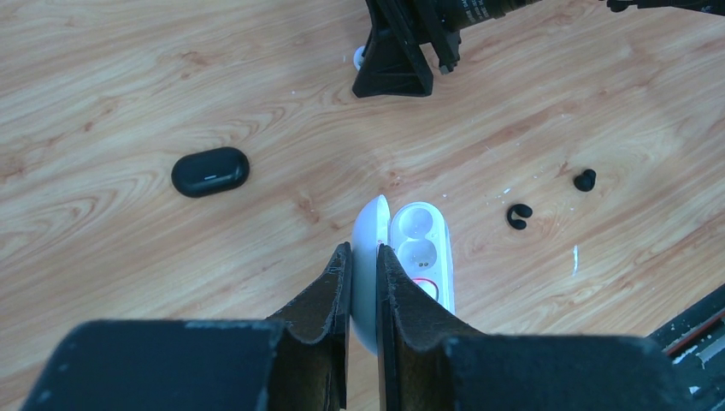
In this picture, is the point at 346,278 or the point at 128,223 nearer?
the point at 346,278

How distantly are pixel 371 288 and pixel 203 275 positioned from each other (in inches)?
10.07

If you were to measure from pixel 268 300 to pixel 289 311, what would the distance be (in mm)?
275

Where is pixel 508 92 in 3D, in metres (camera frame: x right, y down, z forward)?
(0.155, -0.129, 0.409)

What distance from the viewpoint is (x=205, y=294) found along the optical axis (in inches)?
13.09

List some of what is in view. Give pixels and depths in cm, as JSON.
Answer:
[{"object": "closed black charging case", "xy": [209, 171], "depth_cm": 32.4}, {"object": "open white charging case", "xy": [421, 248], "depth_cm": 15.6}]

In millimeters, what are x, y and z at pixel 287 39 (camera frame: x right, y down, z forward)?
(-83, -172, 374)

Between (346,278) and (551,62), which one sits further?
(551,62)

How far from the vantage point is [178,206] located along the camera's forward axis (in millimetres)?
338

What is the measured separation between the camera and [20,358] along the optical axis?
30.3 centimetres

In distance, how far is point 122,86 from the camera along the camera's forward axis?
34.2cm

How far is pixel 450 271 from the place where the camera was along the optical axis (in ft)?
0.514

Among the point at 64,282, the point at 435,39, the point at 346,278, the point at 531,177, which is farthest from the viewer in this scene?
the point at 531,177

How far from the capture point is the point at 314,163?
363mm

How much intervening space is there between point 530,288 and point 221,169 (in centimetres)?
32.7

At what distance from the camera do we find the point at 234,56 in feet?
1.192

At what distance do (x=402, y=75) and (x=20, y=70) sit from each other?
13.48 inches

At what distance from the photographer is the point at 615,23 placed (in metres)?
0.446
